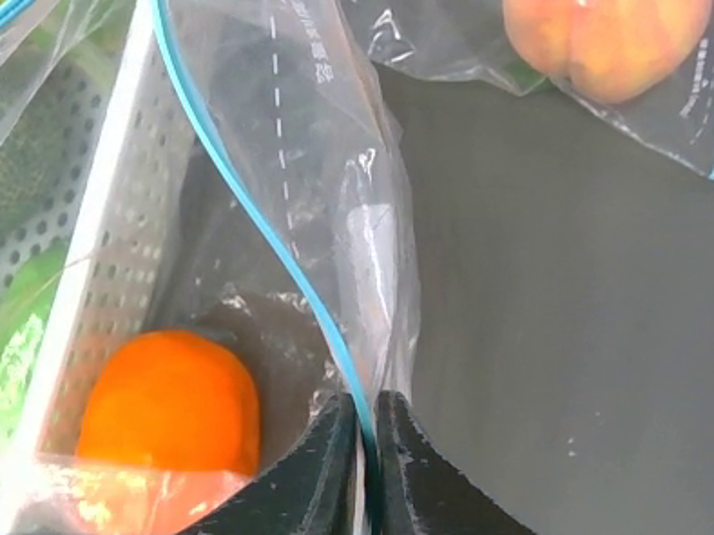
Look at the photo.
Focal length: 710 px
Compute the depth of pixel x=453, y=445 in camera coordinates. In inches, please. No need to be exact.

11

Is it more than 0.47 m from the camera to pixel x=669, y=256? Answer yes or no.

No

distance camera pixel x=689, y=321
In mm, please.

268

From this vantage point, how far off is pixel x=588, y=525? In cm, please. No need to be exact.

27

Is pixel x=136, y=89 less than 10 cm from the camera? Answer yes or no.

No

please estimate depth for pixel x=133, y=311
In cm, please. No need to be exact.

28

